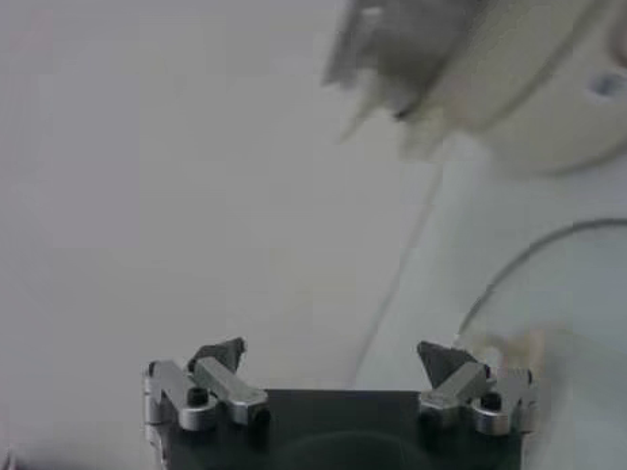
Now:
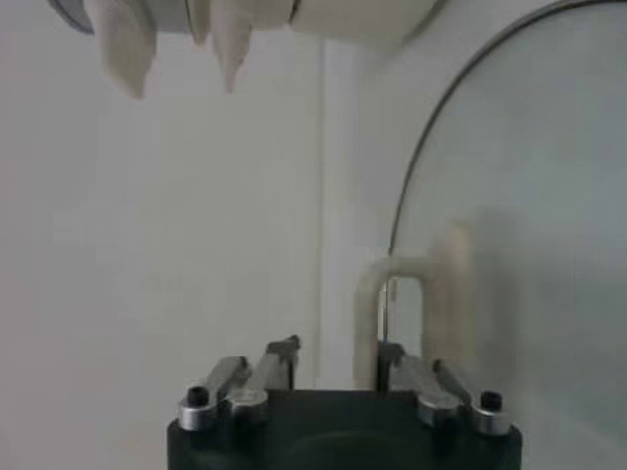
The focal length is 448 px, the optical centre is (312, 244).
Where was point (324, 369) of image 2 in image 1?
[362, 378]
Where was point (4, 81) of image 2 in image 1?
[197, 63]
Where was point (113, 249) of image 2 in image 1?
[230, 220]
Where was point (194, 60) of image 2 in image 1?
[346, 91]
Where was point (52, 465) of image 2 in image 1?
[124, 370]
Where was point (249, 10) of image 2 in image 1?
[442, 122]
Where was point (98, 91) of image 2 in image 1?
[263, 92]
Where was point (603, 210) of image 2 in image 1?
out of view
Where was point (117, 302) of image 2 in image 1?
[218, 263]
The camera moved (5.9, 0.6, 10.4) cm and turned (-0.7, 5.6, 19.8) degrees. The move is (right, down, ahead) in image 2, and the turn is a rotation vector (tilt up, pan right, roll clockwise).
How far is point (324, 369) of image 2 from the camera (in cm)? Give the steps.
Same point in image 1: (362, 378)
Lens distortion: small
Corrected for the turn = (362, 378) rotated by (0.7, -5.6, -19.8) degrees = (360, 354)
Disparity in x = 360 - 324 = 36 px
Pixels from centre = 360 - 312 = 48 px
Depth = (focal length · move right - pixels from centre · move ahead) / disparity = (448 · 5.9 - 48 · 10.4) / 36 = (2643.2 - 499.2) / 36 = 2144 / 36 = 59.6 cm
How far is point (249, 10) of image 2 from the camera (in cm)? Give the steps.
Same point in image 1: (442, 122)
Lens distortion: small
Corrected for the turn = (442, 122) rotated by (0.7, -5.6, -19.8) degrees = (348, 90)
Disparity in x = 348 - 249 = 99 px
Pixels from centre = 348 - 312 = 36 px
Depth = (focal length · move right - pixels from centre · move ahead) / disparity = (448 · 5.9 - 36 · 10.4) / 99 = (2643.2 - 374.4) / 99 = 2268.8 / 99 = 22.9 cm
